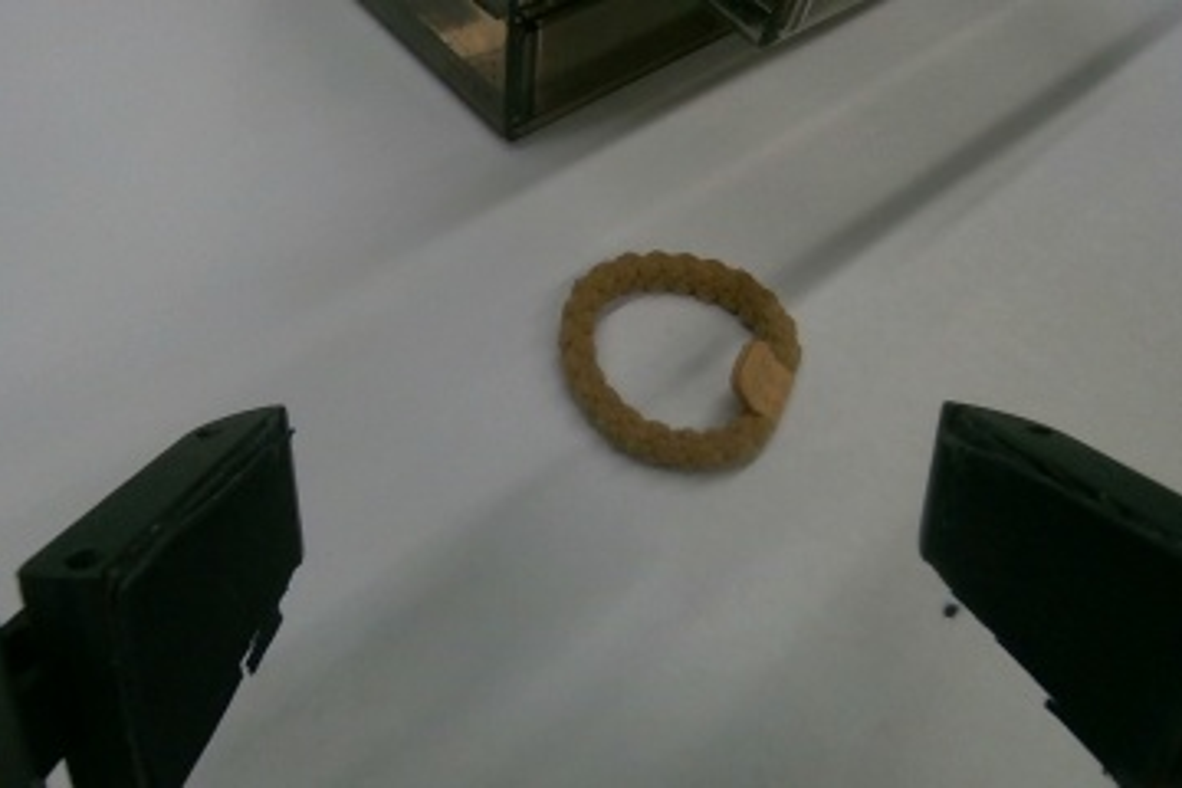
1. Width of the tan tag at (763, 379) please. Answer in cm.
1.4 centimeters
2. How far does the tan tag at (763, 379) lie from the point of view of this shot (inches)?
6.1 inches
